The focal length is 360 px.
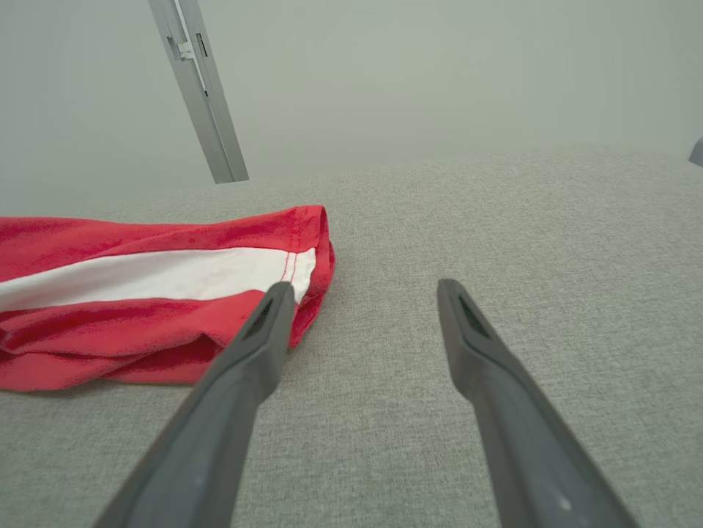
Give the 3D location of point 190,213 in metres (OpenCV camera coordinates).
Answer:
(-0.156, -0.049, 0.350)

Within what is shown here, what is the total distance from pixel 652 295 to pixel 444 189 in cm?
18.1

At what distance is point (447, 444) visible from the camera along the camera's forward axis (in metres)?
0.159

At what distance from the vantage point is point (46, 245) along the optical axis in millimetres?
214

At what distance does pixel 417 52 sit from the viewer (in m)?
0.605

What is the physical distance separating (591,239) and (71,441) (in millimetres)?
342

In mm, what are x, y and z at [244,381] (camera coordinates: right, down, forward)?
(-22, 25, 76)

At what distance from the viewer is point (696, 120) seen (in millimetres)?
676

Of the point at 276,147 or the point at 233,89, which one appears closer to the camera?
the point at 233,89

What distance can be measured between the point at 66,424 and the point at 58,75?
0.702m

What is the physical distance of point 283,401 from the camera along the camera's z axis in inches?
7.15

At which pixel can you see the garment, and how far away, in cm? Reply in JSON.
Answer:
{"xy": [104, 293], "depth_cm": 20.1}

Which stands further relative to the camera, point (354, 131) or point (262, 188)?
point (354, 131)

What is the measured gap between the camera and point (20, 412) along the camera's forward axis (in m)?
0.191

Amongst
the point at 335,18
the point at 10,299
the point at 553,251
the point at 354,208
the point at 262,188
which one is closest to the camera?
the point at 10,299

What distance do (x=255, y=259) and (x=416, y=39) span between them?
1.830 feet

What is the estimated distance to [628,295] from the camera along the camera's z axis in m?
0.214

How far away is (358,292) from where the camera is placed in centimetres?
23.5
